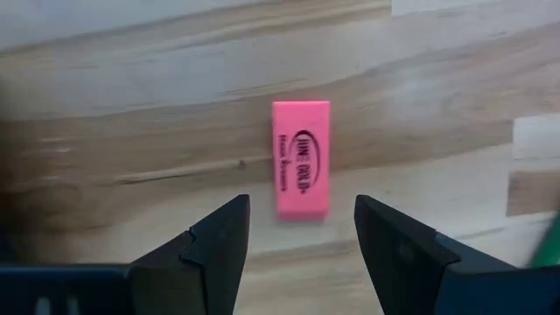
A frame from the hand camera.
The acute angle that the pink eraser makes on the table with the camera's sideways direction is 87 degrees.
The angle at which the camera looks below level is 75 degrees.
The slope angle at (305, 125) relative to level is 2 degrees.
